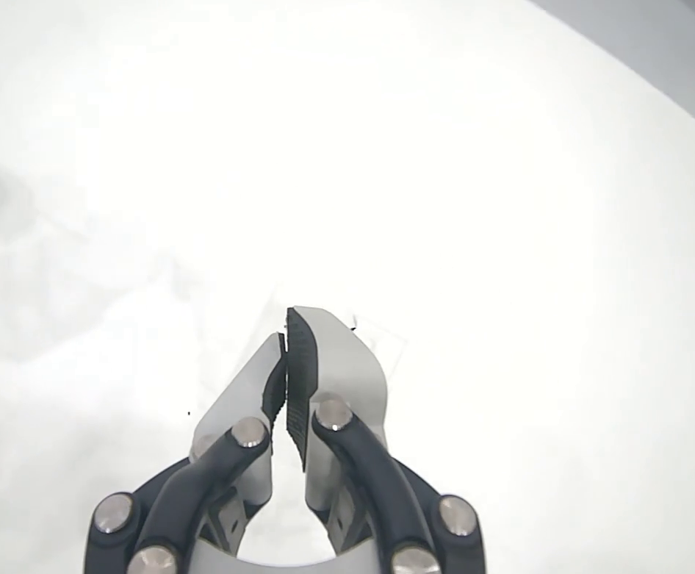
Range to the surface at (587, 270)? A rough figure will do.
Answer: About 34 centimeters.
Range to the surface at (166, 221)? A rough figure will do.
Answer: About 24 centimeters.
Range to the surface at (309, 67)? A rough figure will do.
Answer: About 29 centimeters.
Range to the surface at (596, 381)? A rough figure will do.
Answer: About 33 centimeters.
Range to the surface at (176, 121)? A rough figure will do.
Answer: About 25 centimeters.
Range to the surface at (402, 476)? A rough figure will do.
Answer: About 7 centimeters.
